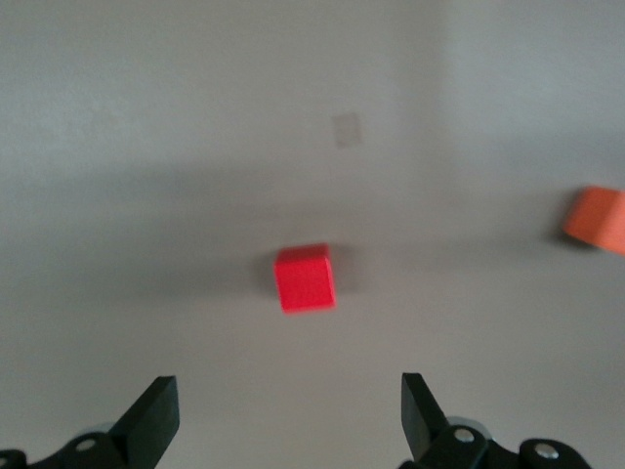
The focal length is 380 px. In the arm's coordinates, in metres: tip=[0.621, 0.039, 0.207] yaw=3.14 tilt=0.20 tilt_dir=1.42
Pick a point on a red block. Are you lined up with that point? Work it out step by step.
Red block: pixel (304, 278)
Going straight down, the gripper lands at: (309, 253)
Offset right in the image ≈ -0.005 m
Offset up in the image ≈ -0.019 m
Image right, in the arm's axes = (cos(yaw), sin(yaw)) = (cos(3.14), sin(3.14)) = (-1.000, 0.002)
Image up, in the arm's axes = (-sin(yaw), cos(yaw)) = (-0.002, -1.000)
Move = offset right * image right + offset up * image up = -0.005 * (-1.000, 0.002) + (-0.019) * (-0.002, -1.000) = (0.005, 0.019) m
Target = tip + move = (0.621, 0.039) + (0.005, 0.019) = (0.626, 0.058) m
Length of the move = sqrt(0.005^2 + 0.019^2) = 0.01965 m
Lined up (within 0.02 m)? 0.01965 < 0.02, so yes
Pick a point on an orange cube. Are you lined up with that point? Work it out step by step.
Orange cube: pixel (597, 218)
Going straight down, the gripper lands at: (309, 253)
Offset right in the image ≈ 0.257 m
Offset up in the image ≈ 0.025 m
Image right, in the arm's axes = (cos(yaw), sin(yaw)) = (cos(3.14), sin(3.14)) = (-1.000, 0.002)
Image up, in the arm's axes = (-sin(yaw), cos(yaw)) = (-0.002, -1.000)
Move = offset right * image right + offset up * image up = 0.257 * (-1.000, 0.002) + 0.025 * (-0.002, -1.000) = (-0.257, -0.024) m
Target = tip + move = (0.621, 0.039) + (-0.257, -0.024) = (0.364, 0.015) m
Length of the move = sqrt((-0.257)^2 + (-0.024)^2) = 0.258 m
Lined up (within 0.02 m)? 0.258 >= 0.02, so no
